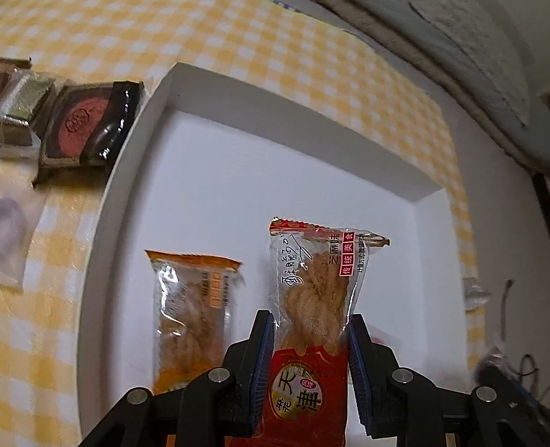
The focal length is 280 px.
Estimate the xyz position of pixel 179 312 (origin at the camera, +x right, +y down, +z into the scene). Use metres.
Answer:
(-0.061, 0.055, 0.169)

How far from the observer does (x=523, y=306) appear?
490 millimetres

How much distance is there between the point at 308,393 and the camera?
101 mm

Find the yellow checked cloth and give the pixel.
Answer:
(13, 341)

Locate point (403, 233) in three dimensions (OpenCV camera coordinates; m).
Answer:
(0.142, 0.009, 0.297)

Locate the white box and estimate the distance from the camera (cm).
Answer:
(136, 187), 19.6 cm

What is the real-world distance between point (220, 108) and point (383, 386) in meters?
0.225

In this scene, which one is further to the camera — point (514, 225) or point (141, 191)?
point (514, 225)

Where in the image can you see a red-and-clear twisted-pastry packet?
(315,300)

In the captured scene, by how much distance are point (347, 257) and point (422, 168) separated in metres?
0.350

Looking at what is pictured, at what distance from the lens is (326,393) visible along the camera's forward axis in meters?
0.100

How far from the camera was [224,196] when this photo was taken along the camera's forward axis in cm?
22.6

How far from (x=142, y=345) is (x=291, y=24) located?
0.449 metres

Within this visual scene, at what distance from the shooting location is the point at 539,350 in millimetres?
503

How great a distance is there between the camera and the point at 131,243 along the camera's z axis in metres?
0.184

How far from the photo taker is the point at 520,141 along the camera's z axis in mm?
688

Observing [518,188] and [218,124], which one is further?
[518,188]

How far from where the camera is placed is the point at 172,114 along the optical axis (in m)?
0.224

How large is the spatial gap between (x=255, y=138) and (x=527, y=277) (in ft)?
2.595

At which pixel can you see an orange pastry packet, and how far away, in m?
(192,310), 0.173 m

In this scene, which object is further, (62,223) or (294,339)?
(62,223)
